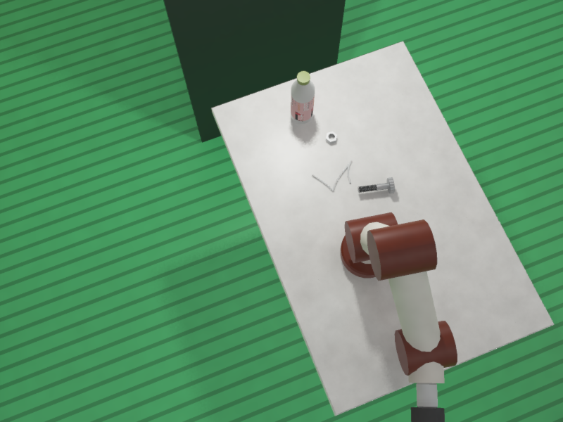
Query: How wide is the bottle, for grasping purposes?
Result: ~6 centimeters.
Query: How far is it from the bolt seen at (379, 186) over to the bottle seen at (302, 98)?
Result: ~28 centimeters.
